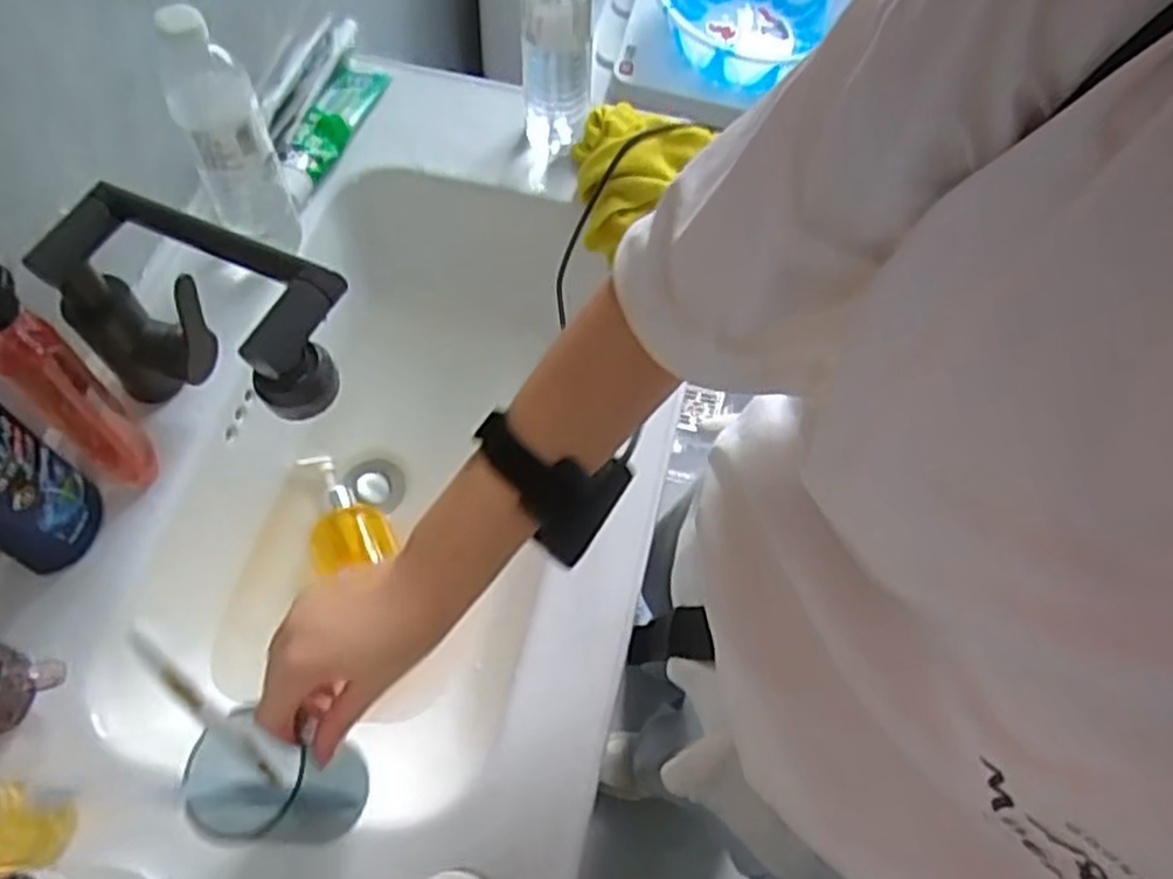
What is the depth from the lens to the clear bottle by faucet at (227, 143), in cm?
65.6
